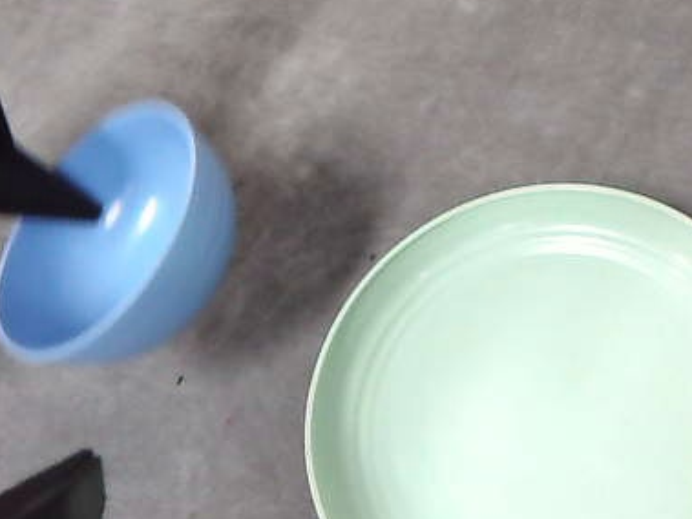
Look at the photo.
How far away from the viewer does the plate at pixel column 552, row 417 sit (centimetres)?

Estimated at 34.6 cm.

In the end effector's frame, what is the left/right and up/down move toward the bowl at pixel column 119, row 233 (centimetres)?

The in-plane displacement from the gripper axis to the bowl at pixel column 119, row 233 amounts to 15.5 cm to the left and 6.7 cm down.

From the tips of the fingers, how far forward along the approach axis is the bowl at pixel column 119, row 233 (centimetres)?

I'd say 32.2 cm.

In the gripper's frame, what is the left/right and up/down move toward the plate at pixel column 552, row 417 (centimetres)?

It's 6.1 cm to the right and 10.8 cm down in the gripper's frame.

